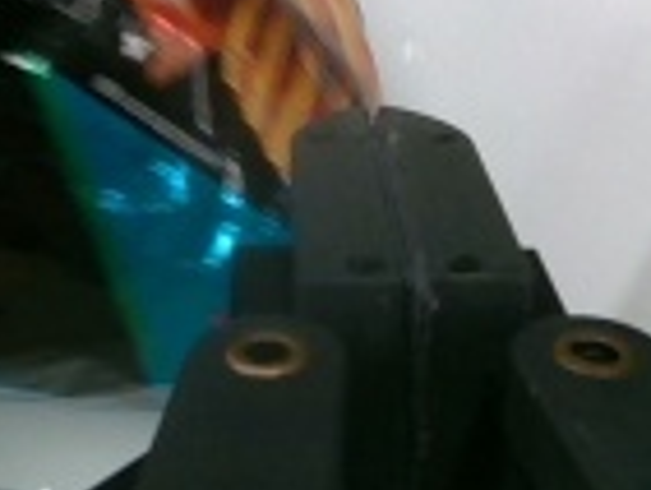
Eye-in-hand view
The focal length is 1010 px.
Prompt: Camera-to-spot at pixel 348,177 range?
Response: about 9.5 centimetres

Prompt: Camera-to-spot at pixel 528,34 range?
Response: about 26.0 centimetres

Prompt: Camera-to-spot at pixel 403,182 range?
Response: about 9.5 centimetres

